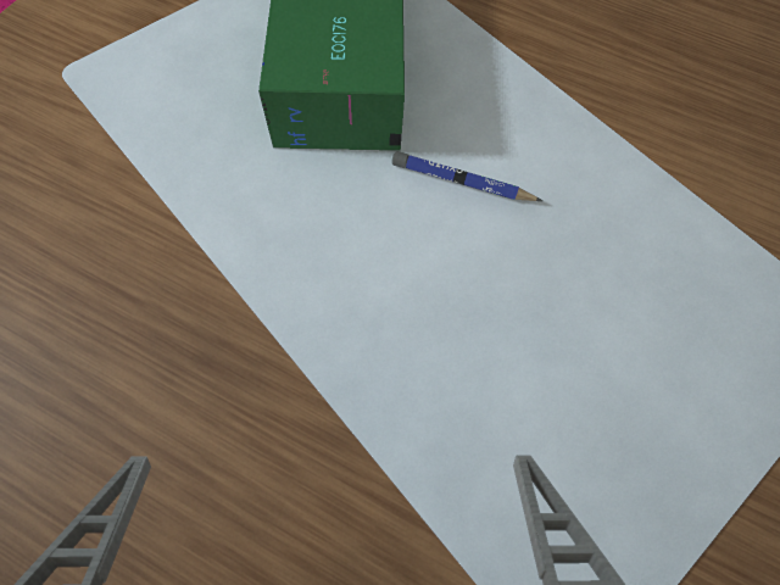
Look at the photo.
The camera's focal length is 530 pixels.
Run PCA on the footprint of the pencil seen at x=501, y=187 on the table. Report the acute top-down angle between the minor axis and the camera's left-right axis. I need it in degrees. 76 deg
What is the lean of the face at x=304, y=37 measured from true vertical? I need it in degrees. 90 deg
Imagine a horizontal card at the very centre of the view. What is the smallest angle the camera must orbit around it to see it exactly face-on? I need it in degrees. 24 deg
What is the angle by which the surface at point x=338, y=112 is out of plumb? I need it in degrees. 0 deg
